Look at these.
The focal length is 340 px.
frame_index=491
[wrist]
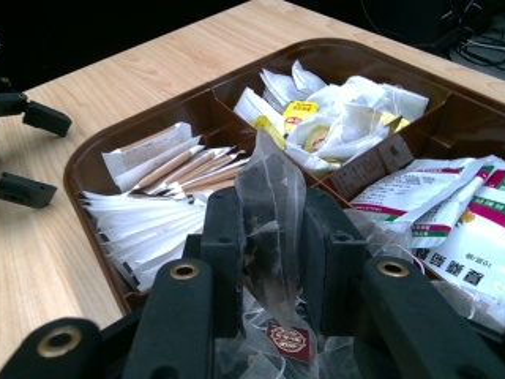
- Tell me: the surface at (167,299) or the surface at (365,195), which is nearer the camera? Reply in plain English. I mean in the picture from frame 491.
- The nearer one is the surface at (167,299).
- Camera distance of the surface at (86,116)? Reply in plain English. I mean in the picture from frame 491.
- I'd estimate 364 millimeters.
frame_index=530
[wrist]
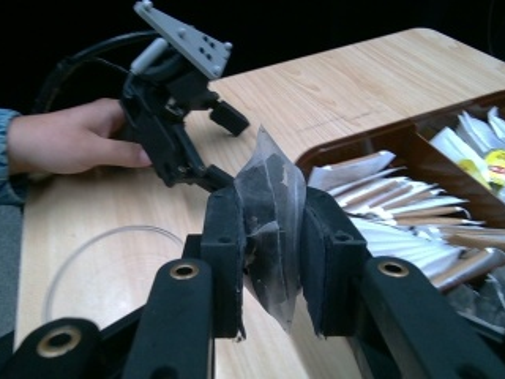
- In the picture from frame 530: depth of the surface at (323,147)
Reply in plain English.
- That's 265 millimeters.
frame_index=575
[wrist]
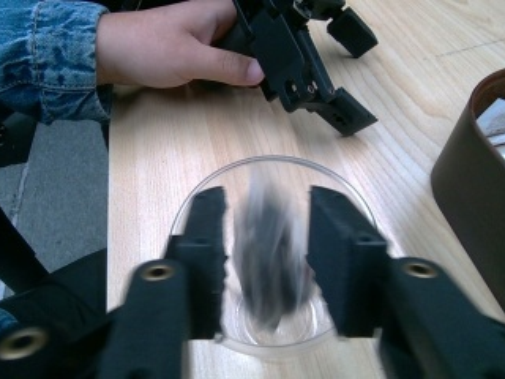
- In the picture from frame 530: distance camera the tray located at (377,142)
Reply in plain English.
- Roughly 279 millimeters.
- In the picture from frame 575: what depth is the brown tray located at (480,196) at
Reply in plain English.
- 177 millimeters from the camera.
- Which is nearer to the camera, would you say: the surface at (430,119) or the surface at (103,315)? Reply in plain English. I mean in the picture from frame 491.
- Looks like the surface at (103,315).
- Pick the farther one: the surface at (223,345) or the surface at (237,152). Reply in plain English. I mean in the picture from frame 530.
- I think the surface at (237,152).
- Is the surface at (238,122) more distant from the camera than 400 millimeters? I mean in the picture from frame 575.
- No.
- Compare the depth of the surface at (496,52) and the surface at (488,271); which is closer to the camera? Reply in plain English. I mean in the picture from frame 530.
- The surface at (488,271) is closer.
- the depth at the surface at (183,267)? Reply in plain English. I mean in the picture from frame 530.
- About 70 millimeters from the camera.
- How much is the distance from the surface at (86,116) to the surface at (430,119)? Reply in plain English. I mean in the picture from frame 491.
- Best guess: 329 millimeters.
